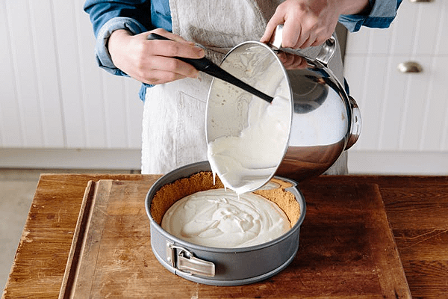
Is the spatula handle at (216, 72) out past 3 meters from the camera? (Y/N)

N

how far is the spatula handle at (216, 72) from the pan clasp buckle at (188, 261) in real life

roughly 0.28 meters

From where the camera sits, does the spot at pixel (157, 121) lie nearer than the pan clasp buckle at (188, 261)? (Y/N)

N

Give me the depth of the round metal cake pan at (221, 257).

roughly 1.30 meters

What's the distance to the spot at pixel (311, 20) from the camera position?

roughly 1.33 meters

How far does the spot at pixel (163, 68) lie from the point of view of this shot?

roughly 1.39 meters

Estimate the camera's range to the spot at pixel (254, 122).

roughly 1.36 meters

